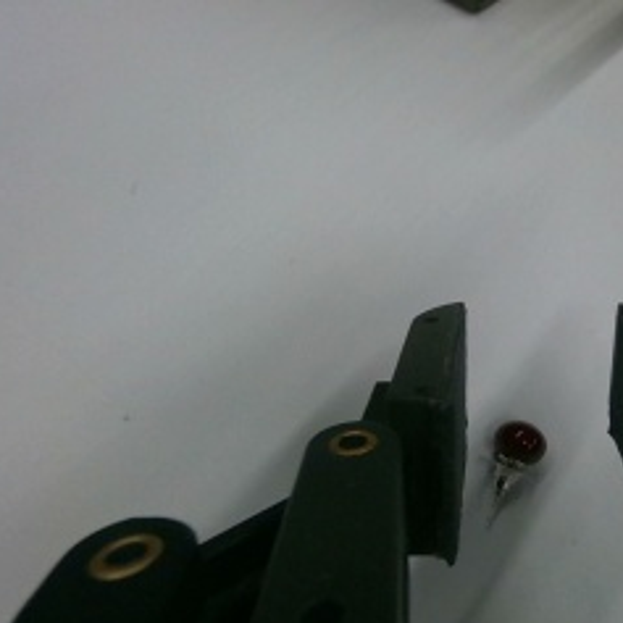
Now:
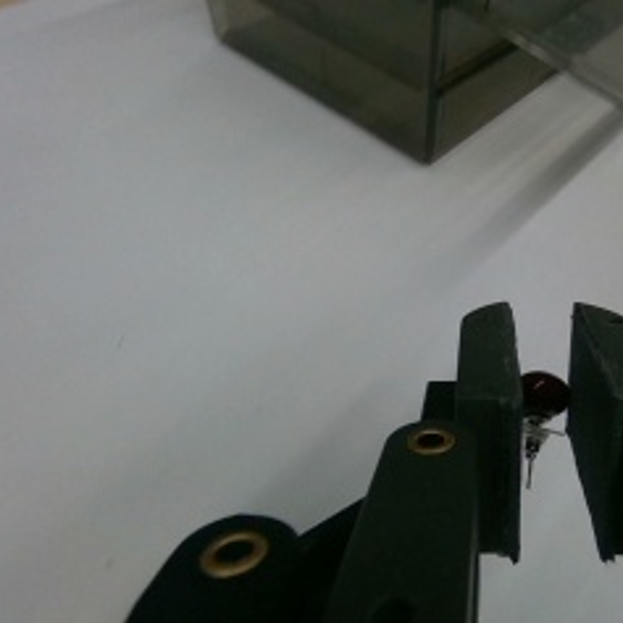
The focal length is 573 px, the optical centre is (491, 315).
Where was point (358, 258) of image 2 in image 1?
[398, 108]
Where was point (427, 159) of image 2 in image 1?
[475, 7]
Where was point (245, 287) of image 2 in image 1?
[271, 134]
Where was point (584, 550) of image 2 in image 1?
out of view
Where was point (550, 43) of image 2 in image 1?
out of view
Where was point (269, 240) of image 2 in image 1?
[297, 86]
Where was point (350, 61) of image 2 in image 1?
out of view
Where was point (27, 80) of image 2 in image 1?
out of view
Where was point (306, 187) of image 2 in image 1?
[337, 34]
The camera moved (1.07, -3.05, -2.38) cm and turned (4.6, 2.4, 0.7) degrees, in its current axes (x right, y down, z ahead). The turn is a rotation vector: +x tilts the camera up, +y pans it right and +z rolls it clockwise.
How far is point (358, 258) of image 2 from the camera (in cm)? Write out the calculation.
Match in image 1: (398, 108)
Lens distortion: small
Corrected for the turn = (398, 108) rotated by (-4.6, -2.4, -0.7) degrees = (374, 159)
Disparity in y = 159 − 258 = -99 px
Pixels from centre = 159 − 315 = -156 px
Depth = (focal length × move down − pixels from centre × move ahead) / disparity = (573 × (-3.05) − (-156) × (-2.38)) / (-99) = (-1747.65 − 371.28) / (-99) = -2118.93 / (-99) = 21.4 cm
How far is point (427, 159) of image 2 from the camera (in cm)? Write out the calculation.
Match in image 1: (475, 7)
Lens distortion: small
Corrected for the turn = (475, 7) rotated by (-4.6, -2.4, -0.7) degrees = (449, 64)
Disparity in y = 64 − 159 = -95 px
Pixels from centre = 64 − 315 = -251 px
Depth = (focal length × move down − pixels from centre × move ahead) / disparity = (573 × (-3.05) − (-251) × (-2.38)) / (-95) = (-1747.65 − 597.38) / (-95) = -2345.03 / (-95) = 24.7 cm
